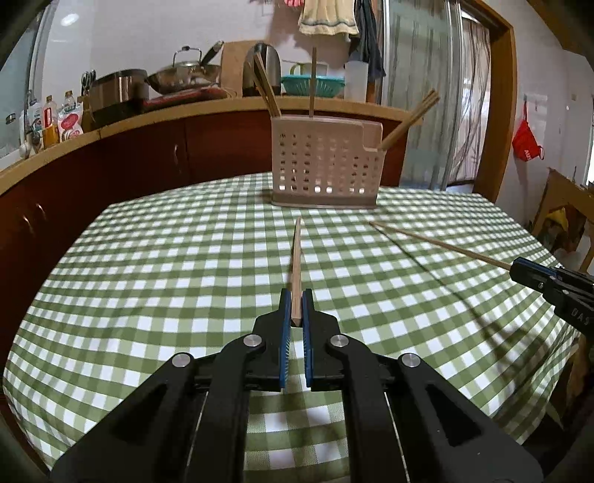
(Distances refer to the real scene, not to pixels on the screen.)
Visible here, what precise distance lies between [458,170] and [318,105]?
5.905ft

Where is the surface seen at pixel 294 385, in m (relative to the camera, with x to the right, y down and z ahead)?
(-0.001, 0.105, 0.141)

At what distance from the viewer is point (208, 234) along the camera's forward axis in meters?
0.300

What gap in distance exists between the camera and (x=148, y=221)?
12.94 inches

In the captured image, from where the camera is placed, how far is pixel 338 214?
14.09 inches

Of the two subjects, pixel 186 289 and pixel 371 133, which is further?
pixel 371 133

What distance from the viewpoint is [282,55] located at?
0.893 meters

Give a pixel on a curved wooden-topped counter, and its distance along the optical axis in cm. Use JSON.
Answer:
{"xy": [149, 115], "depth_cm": 52.4}

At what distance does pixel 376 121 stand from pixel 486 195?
5.810ft

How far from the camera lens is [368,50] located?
818mm

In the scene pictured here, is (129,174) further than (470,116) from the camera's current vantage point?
No

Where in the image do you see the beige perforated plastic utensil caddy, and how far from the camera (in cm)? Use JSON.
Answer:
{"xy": [323, 167], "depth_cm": 33.6}

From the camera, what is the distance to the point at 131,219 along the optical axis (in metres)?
0.336

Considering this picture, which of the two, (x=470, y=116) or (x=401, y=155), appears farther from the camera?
(x=470, y=116)

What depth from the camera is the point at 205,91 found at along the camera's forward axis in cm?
63.6

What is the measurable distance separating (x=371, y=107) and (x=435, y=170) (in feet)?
4.177

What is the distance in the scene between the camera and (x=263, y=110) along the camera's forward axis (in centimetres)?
58.6

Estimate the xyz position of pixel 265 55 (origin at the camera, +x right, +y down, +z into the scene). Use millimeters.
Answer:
(-108, -638, 597)

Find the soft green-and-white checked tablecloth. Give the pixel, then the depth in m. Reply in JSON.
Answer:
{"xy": [167, 279], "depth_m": 0.223}

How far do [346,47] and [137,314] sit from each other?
1.374 m
